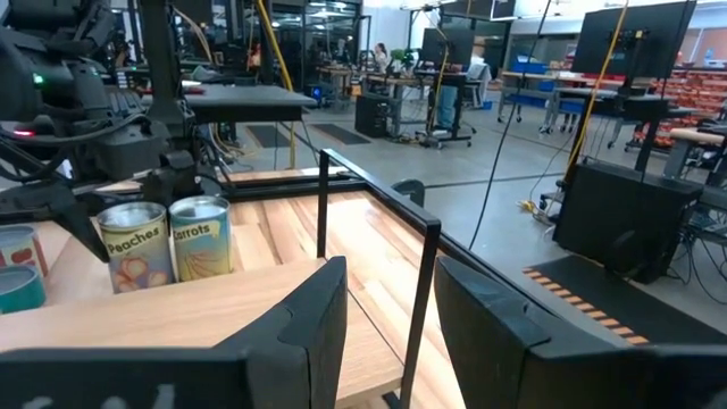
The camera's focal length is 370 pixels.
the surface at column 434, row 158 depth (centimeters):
396
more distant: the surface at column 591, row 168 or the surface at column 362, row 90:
surface at column 362, row 90
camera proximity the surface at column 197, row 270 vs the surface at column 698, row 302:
surface at column 197, row 270
